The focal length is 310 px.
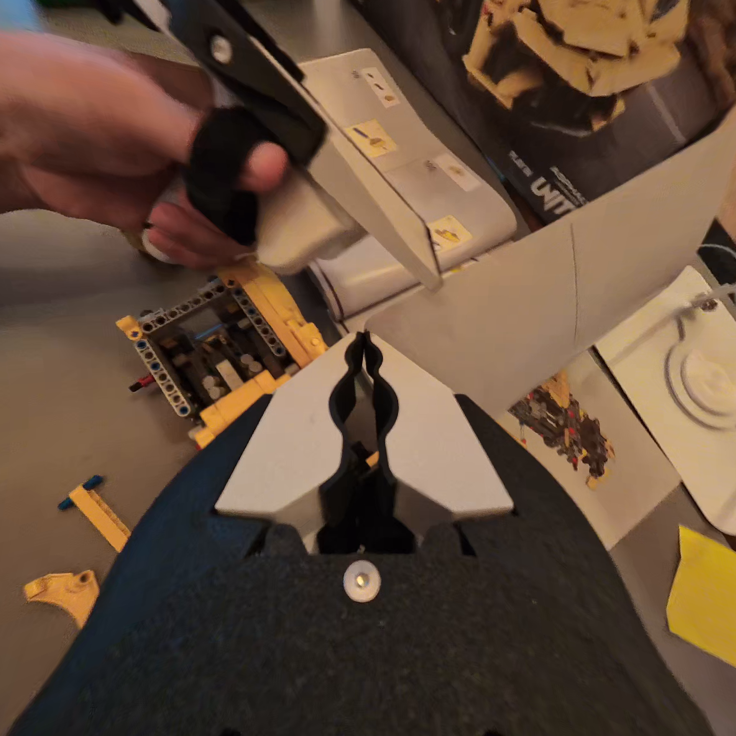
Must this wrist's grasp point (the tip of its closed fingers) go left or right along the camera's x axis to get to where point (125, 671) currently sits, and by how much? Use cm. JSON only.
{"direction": "left", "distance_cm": 3.1}

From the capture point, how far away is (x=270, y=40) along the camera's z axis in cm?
12.0

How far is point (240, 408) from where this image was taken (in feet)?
0.530

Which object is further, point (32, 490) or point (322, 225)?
point (32, 490)

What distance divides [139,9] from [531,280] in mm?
194

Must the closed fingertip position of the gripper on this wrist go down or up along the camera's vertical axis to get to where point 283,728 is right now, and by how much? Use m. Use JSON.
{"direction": "down", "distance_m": 0.058}

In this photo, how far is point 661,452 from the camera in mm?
266

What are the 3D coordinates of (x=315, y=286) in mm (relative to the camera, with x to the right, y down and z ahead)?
(-44, -68, 257)

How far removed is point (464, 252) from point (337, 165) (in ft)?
0.618

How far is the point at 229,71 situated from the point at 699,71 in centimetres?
27.7

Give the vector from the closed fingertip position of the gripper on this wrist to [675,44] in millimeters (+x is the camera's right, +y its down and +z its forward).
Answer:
(190, -184, 38)

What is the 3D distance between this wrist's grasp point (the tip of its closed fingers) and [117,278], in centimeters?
21.2

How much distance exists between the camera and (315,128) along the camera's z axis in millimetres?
100

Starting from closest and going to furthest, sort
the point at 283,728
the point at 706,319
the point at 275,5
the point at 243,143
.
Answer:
1. the point at 283,728
2. the point at 243,143
3. the point at 706,319
4. the point at 275,5

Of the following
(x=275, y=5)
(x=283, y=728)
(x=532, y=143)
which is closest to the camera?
(x=283, y=728)

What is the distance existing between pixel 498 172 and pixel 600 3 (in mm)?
125

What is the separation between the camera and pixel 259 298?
0.198m

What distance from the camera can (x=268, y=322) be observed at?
195 millimetres

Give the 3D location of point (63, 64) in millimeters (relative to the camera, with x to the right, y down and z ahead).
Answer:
(-109, -109, 110)

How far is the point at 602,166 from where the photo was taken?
0.249 meters

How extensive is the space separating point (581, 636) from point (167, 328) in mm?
227

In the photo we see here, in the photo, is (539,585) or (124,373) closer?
(539,585)

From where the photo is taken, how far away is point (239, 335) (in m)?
0.219

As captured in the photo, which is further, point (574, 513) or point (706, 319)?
point (706, 319)

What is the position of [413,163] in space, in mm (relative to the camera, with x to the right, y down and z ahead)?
(44, -196, 296)

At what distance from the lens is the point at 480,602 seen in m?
0.047

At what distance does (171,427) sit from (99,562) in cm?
8.6
